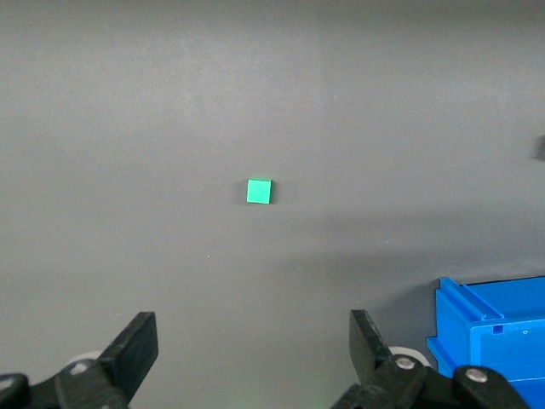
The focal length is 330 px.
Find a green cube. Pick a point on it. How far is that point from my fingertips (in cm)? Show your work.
Where the fingertips would meet: pixel (254, 333), depth ≈ 16.4 cm
Green cube: pixel (260, 187), depth ≈ 53.1 cm
Forward = object depth - fingertip depth = 53.1 - 16.4 = 36.7 cm
Right of the fingertips ≈ -1.4 cm
Down from the fingertips ≈ -9.5 cm
Distance = √(forward² + right² + down²) = √(36.7² + (-1.4)² + (-9.5)²) = 37.9 cm
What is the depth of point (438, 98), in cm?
51.5
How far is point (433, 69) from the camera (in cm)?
50.7
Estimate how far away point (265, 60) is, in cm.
51.0
